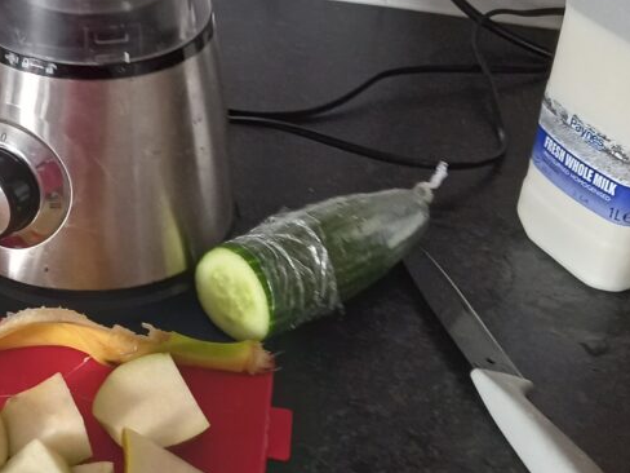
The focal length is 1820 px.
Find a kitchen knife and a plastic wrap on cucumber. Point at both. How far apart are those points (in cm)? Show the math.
Kitchen knife: at (540, 433), depth ≈ 72.8 cm
Plastic wrap on cucumber: at (310, 260), depth ≈ 78.6 cm
Offset in the image plane ≈ 10.7 cm
Depth offset = 78.6 − 72.8 = 5.8 cm
Total distance = √(offset in the image plane² + depth offset²) = √(10.7² + 5.8²) = 12.2 cm
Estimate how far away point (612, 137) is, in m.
0.785
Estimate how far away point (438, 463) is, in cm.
74.0
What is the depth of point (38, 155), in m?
0.770
